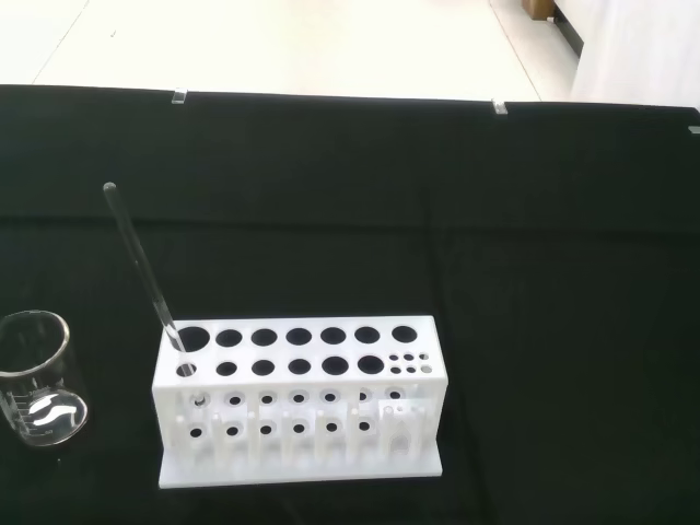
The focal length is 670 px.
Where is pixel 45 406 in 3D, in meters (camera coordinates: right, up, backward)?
(-0.240, -0.112, -0.528)

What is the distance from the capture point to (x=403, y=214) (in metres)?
0.83

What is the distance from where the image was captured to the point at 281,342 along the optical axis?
551mm

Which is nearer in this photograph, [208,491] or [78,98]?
[208,491]

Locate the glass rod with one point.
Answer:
(143, 270)

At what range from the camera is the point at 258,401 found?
1.725 ft

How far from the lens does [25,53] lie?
2.84 metres

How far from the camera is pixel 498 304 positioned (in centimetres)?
72.2

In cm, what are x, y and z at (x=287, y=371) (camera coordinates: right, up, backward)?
(-5.2, -8.5, -52.5)

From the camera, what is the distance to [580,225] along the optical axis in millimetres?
842

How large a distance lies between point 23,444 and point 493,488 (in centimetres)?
39.0

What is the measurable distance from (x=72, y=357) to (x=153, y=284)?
10.0 centimetres

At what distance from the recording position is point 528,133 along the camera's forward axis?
1007 millimetres

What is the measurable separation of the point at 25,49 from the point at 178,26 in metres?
0.67

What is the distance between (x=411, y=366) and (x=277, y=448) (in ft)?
0.45

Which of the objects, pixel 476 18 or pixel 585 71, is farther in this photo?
pixel 476 18

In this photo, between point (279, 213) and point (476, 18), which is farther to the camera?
point (476, 18)

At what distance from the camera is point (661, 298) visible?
2.456 feet
